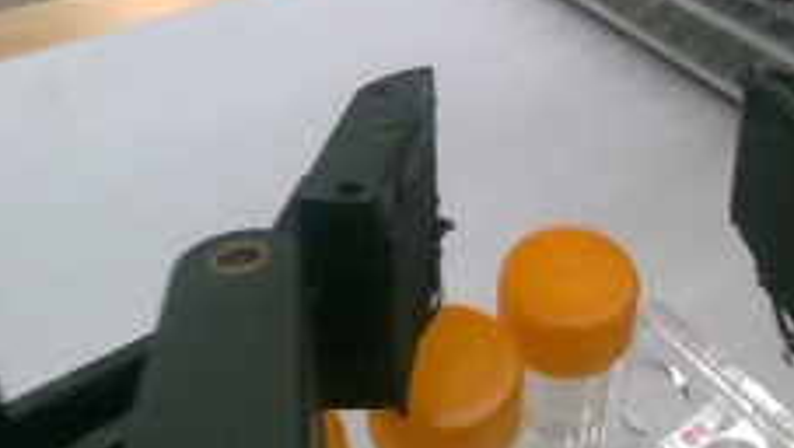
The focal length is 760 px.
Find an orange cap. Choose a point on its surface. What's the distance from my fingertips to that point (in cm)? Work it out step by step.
Where the fingertips would meet: at (577, 132), depth: about 11.2 cm
Orange cap: at (568, 278), depth: about 11.1 cm
Ahead = object depth - fingertip depth = 11.1 - 11.2 = -0.1 cm
Right of the fingertips: about -0.1 cm
Down from the fingertips: about 2.1 cm
Straight-line distance = sqrt(ahead^2 + right^2 + down^2) = sqrt((-0.1)^2 + (-0.1)^2 + 2.1^2) = 2.1 cm
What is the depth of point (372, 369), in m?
0.079
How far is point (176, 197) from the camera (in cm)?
30.0
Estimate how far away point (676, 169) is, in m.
0.319
